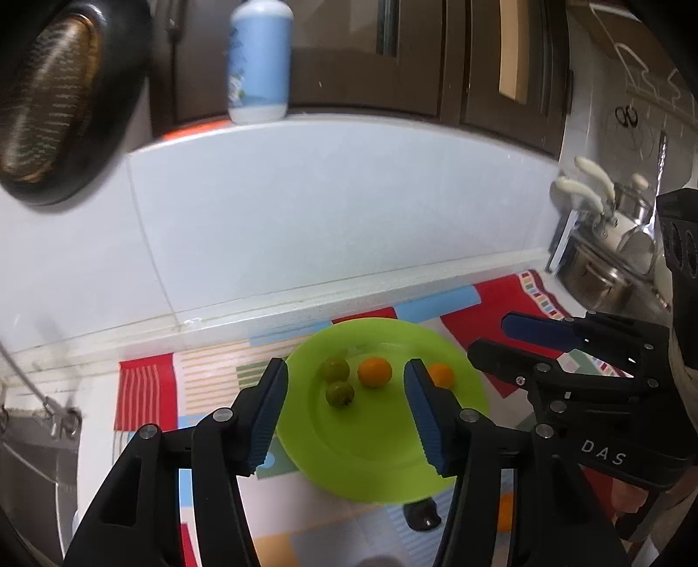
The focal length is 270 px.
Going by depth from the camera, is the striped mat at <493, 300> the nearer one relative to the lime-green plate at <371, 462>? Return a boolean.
False
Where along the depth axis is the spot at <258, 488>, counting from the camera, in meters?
Depth: 0.184 m.
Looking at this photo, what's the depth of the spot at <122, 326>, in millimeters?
About 245 mm from the camera.
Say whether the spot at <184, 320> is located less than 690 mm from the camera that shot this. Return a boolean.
True
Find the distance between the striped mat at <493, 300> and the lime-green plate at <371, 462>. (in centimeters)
~32.4 cm
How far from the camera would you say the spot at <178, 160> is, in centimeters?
Its depth is about 17.9 cm.
